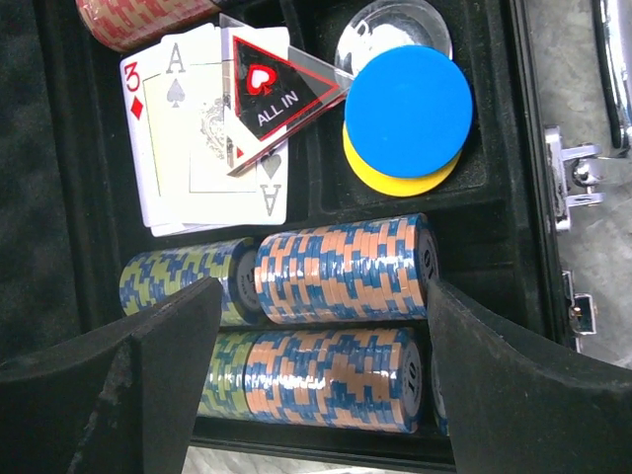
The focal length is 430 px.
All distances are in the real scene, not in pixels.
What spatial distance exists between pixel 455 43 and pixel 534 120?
0.188 feet

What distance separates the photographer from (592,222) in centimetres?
15.8

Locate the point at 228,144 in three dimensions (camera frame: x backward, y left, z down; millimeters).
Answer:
(-196, 39, -42)

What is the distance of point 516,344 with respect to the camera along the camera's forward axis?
0.281 ft

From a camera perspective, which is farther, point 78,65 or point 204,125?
point 78,65

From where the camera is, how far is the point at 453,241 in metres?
0.172

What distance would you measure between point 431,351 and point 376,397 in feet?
0.111

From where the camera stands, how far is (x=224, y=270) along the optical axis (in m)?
0.182

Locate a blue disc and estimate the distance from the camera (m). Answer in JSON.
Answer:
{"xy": [408, 109], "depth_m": 0.162}

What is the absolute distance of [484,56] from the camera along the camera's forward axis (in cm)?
14.5

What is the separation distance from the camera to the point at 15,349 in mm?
214

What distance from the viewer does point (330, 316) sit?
0.167m

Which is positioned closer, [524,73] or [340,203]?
[524,73]

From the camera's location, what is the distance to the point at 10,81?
22.1 cm

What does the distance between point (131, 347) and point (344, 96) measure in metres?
0.134

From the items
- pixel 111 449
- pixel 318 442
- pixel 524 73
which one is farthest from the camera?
pixel 318 442

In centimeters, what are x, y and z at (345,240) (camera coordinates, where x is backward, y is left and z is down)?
(-16.0, -1.1, 0.1)

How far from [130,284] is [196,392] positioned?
0.099 meters
